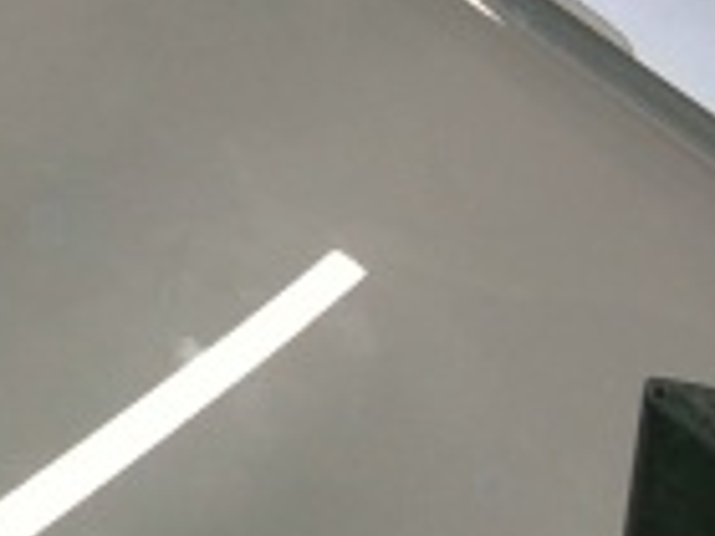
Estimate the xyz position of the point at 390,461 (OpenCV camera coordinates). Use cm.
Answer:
(0.4, 2.8, 16.1)

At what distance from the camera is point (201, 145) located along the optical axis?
0.187 meters

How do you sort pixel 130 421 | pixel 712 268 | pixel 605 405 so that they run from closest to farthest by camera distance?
pixel 130 421, pixel 605 405, pixel 712 268

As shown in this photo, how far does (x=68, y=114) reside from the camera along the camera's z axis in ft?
0.600

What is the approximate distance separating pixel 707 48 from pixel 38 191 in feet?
0.457

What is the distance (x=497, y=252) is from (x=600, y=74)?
5.3cm

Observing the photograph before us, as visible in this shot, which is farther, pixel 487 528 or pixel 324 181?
pixel 324 181

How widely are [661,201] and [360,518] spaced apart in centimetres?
8.8

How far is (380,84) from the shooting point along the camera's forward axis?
0.207 m

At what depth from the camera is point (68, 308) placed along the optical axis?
0.161 m

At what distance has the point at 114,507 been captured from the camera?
0.474ft

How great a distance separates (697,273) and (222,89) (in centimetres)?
8.7

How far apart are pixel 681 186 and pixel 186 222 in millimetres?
92

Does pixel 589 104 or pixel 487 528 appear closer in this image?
pixel 487 528

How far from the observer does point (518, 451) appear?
0.553 feet

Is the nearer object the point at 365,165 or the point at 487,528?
the point at 487,528

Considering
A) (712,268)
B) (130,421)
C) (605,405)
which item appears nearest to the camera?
(130,421)

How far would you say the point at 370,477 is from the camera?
0.159 m

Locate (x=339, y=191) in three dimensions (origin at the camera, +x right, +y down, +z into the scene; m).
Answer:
(-0.004, -0.013, 0.189)

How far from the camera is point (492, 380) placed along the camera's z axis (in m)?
0.175

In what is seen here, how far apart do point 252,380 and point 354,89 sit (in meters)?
0.066

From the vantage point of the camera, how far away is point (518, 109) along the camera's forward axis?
213 millimetres

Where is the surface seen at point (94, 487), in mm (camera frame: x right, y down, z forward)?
(-36, 30, 145)
